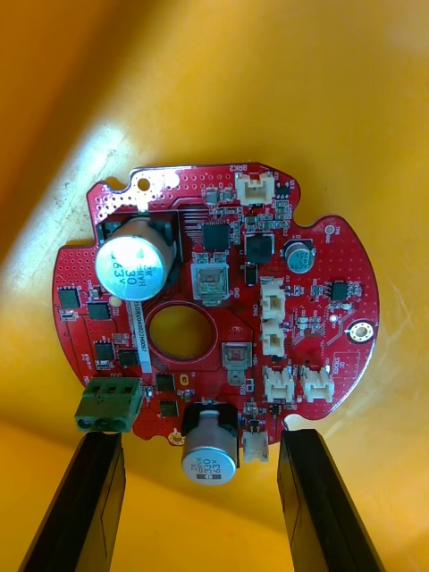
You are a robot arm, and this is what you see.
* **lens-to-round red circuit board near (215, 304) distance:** 9.5cm
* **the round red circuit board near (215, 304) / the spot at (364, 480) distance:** 11.5cm
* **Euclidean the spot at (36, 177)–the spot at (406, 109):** 9.6cm
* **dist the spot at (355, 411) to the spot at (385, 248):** 6.5cm
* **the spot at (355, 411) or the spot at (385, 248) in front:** the spot at (385, 248)
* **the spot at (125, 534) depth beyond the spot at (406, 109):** 2.9cm
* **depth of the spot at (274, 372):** 10.2cm
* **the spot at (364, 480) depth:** 14.8cm
